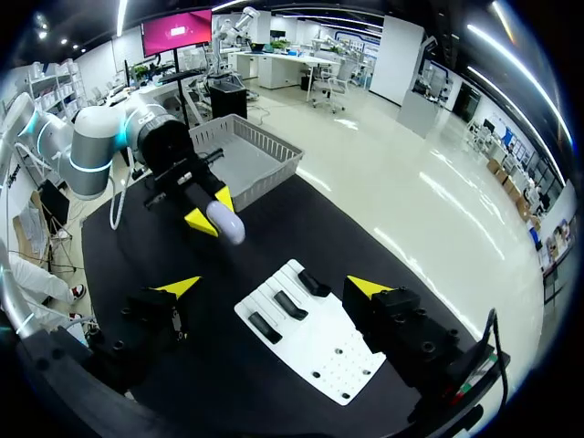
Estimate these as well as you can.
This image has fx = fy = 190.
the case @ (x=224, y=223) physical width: 2.6 cm
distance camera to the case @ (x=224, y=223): 19.5 cm
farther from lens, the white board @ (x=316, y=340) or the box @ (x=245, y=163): The box
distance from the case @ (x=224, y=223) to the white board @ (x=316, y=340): 26.4 cm
